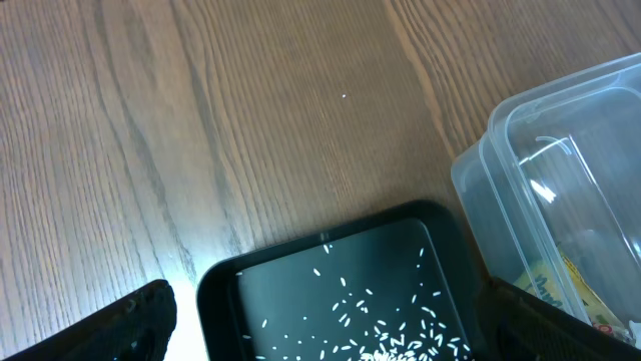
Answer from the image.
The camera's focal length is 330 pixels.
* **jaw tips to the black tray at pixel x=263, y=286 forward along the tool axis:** 124 mm
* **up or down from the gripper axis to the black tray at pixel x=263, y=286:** Down
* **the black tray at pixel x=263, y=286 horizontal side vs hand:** Left
